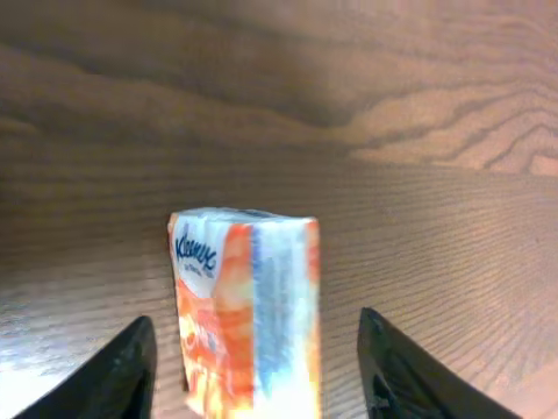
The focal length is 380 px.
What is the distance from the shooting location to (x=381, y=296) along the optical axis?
21.4 centimetres

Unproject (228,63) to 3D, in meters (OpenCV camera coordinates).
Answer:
(-0.020, -0.057, 0.145)

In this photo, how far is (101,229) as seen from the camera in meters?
0.119

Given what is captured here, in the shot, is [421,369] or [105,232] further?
[105,232]

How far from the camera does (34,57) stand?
0.104 meters

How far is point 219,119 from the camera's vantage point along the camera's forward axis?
0.473ft

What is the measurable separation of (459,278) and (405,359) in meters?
0.222

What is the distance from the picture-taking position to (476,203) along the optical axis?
0.276m

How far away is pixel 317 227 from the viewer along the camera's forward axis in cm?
18.0

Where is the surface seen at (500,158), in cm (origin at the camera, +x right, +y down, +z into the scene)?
(16.7, -3.8, 29.7)

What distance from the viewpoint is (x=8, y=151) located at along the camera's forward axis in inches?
3.99

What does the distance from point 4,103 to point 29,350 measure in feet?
0.241

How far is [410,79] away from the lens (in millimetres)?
220

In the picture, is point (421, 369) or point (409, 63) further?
point (409, 63)

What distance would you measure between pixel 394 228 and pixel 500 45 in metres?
0.178

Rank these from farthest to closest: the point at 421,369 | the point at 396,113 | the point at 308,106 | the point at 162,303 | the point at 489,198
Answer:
1. the point at 489,198
2. the point at 396,113
3. the point at 308,106
4. the point at 162,303
5. the point at 421,369

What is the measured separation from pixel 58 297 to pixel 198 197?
0.057 m
